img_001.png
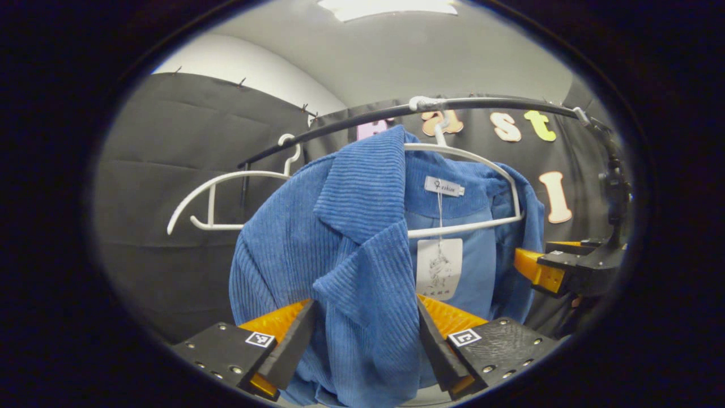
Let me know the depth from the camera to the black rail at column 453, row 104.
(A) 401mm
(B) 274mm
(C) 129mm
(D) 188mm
D

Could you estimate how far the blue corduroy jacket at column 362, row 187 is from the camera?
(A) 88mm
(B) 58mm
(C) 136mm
C

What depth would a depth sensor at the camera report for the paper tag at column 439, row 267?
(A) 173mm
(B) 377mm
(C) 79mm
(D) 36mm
A

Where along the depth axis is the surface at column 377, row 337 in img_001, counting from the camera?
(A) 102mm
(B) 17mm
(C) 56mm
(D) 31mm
A

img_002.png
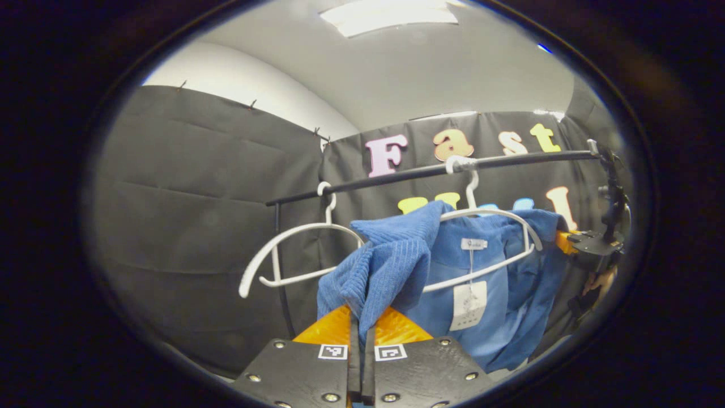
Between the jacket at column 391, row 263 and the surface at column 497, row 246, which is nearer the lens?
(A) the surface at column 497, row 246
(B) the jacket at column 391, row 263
B

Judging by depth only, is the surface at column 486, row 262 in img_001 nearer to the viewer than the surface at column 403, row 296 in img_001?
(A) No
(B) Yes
A

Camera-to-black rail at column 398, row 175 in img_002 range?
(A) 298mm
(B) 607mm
A

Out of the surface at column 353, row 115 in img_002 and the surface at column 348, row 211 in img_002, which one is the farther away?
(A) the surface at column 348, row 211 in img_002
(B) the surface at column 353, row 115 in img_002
B

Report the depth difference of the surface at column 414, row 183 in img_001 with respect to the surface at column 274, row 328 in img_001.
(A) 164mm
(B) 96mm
B

